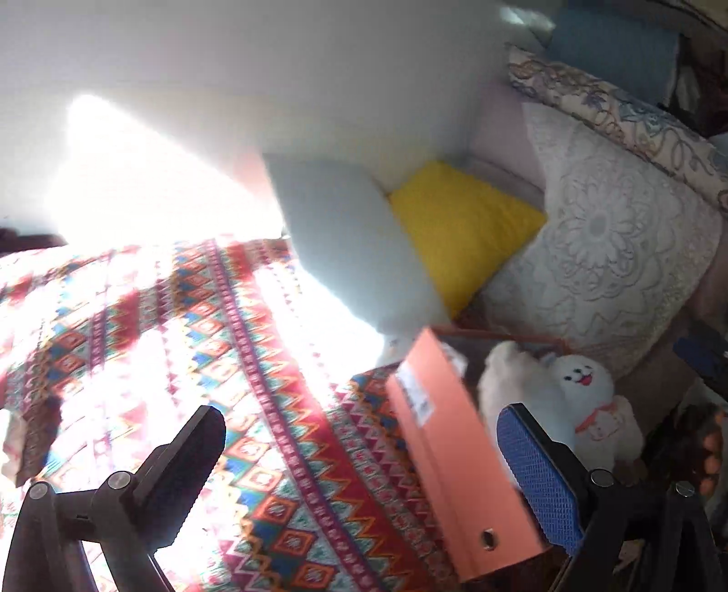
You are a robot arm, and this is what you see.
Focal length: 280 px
1. camera to the point at (x=536, y=435) longer than camera to the patterned cloth at pixel (x=191, y=364)?
Nope.
